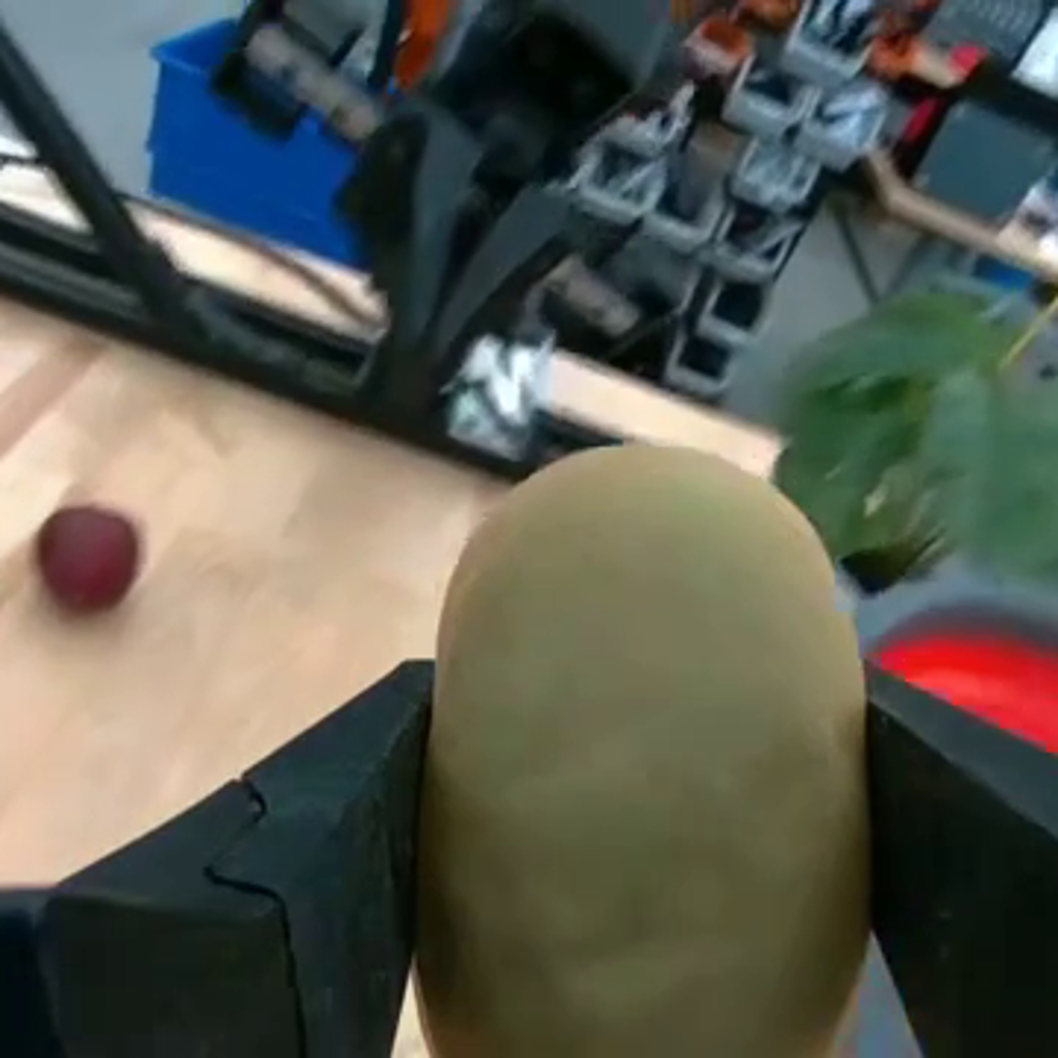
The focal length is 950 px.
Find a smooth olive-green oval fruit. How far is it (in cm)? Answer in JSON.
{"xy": [642, 824], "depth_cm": 8.3}
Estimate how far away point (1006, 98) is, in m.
1.868
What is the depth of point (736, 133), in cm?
205.4
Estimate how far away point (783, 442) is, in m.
0.476
